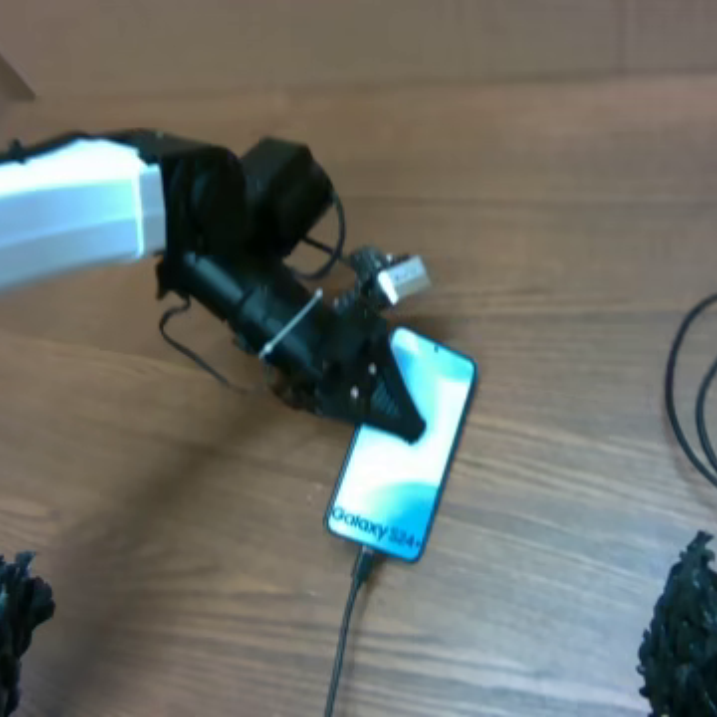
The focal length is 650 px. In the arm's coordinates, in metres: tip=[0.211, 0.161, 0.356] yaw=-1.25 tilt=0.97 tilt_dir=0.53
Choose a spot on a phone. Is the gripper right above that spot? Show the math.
Phone: at (387, 490)
Where the gripper would land: (525, 685)
Error right in the picture ≈ -0.080 m
Error up in the picture ≈ 0.126 m
Picture right, in the arm's axes = (cos(yaw), sin(yaw)) = (cos(-1.25), sin(-1.25)) = (0.315, -0.949)
Picture up, in the arm's axes = (-sin(yaw), cos(yaw)) = (0.949, 0.315)
Move = error right × picture right + error up × picture up = -0.080 × (0.315, -0.949) + 0.126 × (0.949, 0.315) = (0.094, 0.116) m
Target = tip + move = (0.211, 0.161) + (0.094, 0.116) = (0.305, 0.277) m
Distance to move = √(0.094² + 0.116²) = 0.149 m
Lined up (within 0.02 m)? 0.149 ≥ 0.02, so no
